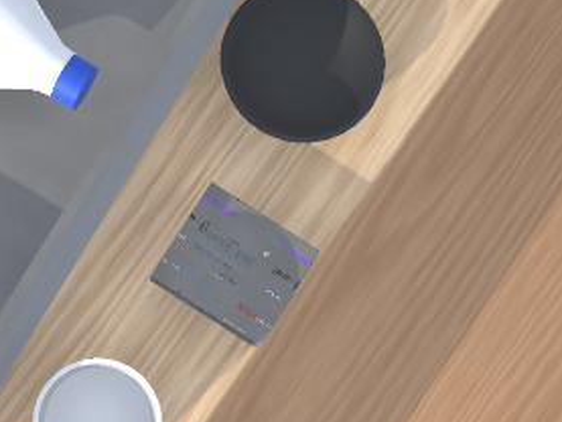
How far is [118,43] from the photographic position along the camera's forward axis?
31.39 inches

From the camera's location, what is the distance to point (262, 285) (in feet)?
2.496

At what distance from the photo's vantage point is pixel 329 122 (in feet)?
2.626

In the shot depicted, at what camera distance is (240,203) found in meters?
0.767

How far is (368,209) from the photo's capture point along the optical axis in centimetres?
160.6

